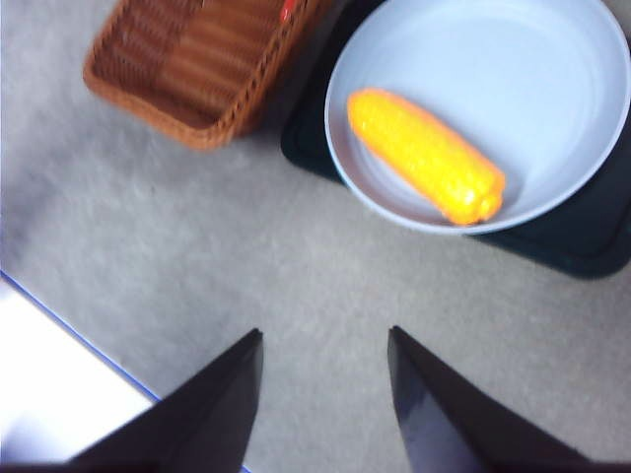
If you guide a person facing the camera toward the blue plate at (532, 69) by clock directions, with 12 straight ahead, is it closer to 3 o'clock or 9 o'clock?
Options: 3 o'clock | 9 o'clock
9 o'clock
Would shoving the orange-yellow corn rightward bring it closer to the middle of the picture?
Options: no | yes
no
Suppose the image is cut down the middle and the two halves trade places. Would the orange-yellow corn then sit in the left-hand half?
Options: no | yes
yes
